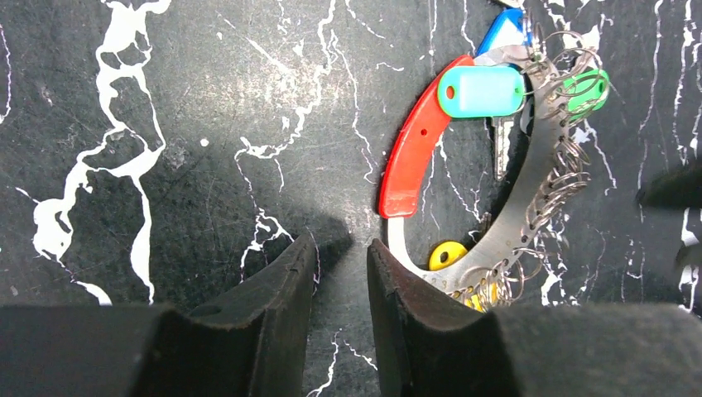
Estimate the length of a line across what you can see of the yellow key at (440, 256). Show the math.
Real size ≈ 2.0 cm
Endpoints: (428, 265), (461, 244)
Size in pixels = √((461 - 428)² + (265 - 244)²) = 39 px
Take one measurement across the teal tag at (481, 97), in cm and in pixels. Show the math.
Real size ≈ 2.2 cm
Endpoints: (481, 66), (481, 117)
Size in pixels = 117 - 66 = 51 px
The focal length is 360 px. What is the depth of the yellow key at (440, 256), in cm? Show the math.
Depth = focal length × real size / size in pixels = 360 × 2.0 / 39 = 18.5 cm
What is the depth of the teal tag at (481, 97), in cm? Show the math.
Depth = focal length × real size / size in pixels = 360 × 2.2 / 51 = 15.5 cm
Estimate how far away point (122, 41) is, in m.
0.120
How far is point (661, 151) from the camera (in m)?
0.230
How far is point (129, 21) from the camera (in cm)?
12.0
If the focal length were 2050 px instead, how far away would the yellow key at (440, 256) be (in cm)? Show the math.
Depth = focal length × real size / size in pixels = 2050 × 2.0 / 39 = 105.1 cm
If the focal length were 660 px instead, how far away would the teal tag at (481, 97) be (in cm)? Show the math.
Depth = focal length × real size / size in pixels = 660 × 2.2 / 51 = 28.5 cm
